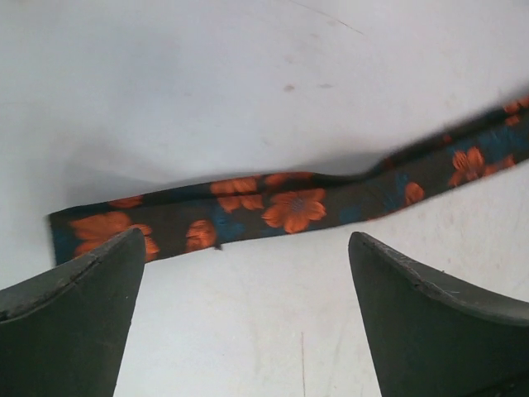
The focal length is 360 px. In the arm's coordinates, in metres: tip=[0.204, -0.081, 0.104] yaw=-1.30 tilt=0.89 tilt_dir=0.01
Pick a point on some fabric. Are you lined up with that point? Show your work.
Fabric: at (192, 218)
Spot straight below the gripper: (205, 222)
Offset right in the image ~ -0.008 m
Offset up in the image ~ 0.003 m
Image right, in the arm's axes = (cos(yaw), sin(yaw)) = (cos(-1.30), sin(-1.30)) = (0.267, -0.964)
Image up, in the arm's axes = (-sin(yaw), cos(yaw)) = (0.964, 0.267)
Move = offset right * image right + offset up * image up = -0.008 * (0.267, -0.964) + 0.003 * (0.964, 0.267) = (0.001, 0.009) m
Target = tip + move = (0.204, -0.081) + (0.001, 0.009) = (0.205, -0.072) m
Length of the move = sqrt(0.001**2 + 0.009**2) = 0.009 m
Lined up (within 0.02 m)? 0.009 < 0.02, so yes
